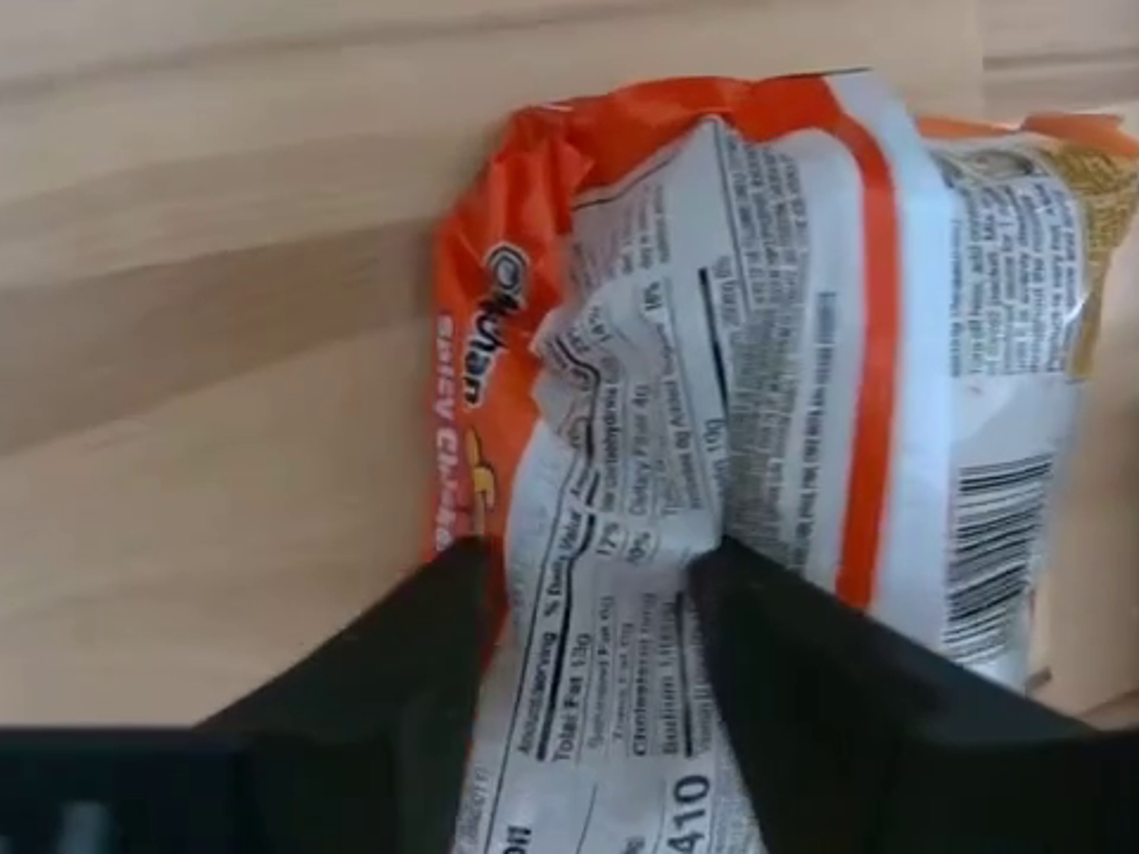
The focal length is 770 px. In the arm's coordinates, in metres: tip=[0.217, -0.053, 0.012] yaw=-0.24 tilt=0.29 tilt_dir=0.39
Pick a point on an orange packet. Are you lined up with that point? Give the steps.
Orange packet: at (770, 406)
Spot straight below the gripper: (601, 561)
Error right in the picture ≈ 0.016 m
Error up in the picture ≈ 0.024 m
Picture right, in the arm's axes = (cos(yaw), sin(yaw)) = (cos(-0.24), sin(-0.24)) = (0.971, -0.238)
Picture up, in the arm's axes = (-sin(yaw), cos(yaw)) = (0.238, 0.971)
Move = error right × picture right + error up × picture up = 0.016 × (0.971, -0.238) + 0.024 × (0.238, 0.971) = (0.021, 0.019) m
Target = tip + move = (0.217, -0.053) + (0.021, 0.019) = (0.238, -0.034) m
Distance to move = √(0.021² + 0.019²) = 0.028 m
Lined up (within 0.02 m)? 0.028 ≥ 0.02, so no
